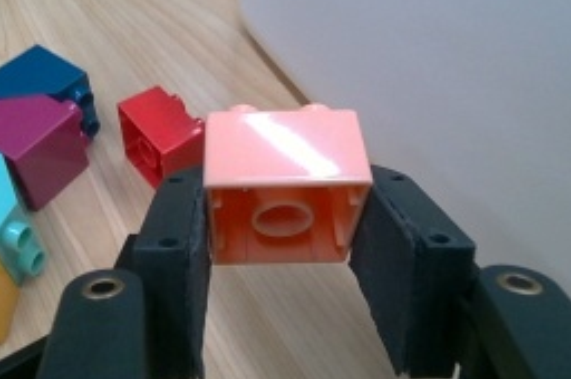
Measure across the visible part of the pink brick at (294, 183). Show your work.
True size ≈ 3.0 cm
Edges: (206, 186), (371, 182)
Size in pixels = √((371 − 206)² + (186 − 182)²) = 165 px
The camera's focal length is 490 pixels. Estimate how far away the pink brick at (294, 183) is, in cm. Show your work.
Distance from the camera = focal length × true size ÷ size in pixels = 490 × 3.0 ÷ 165 = 8.9 cm
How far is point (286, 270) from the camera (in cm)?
17.8
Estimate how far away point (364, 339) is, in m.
0.164
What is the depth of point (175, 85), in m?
0.236
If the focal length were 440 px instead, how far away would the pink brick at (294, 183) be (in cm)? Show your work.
Distance from the camera = focal length × true size ÷ size in pixels = 440 × 3.0 ÷ 165 = 8.0 cm
